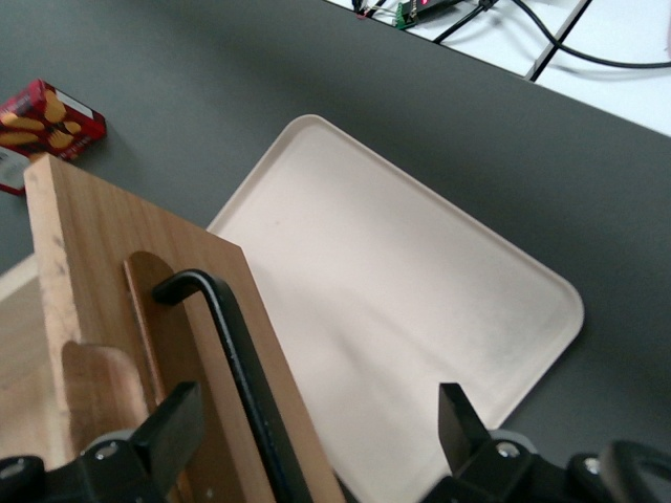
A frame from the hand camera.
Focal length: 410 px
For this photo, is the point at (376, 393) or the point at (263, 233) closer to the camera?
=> point at (376, 393)
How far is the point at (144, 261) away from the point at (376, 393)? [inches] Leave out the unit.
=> 10.4
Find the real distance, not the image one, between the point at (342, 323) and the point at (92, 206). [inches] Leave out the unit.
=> 10.7
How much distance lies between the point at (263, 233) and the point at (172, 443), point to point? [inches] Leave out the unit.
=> 14.7
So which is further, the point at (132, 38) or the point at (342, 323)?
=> point at (132, 38)
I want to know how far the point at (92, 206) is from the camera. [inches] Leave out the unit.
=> 7.9
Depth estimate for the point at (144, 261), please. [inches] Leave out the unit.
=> 8.2
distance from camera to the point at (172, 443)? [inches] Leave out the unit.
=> 4.6
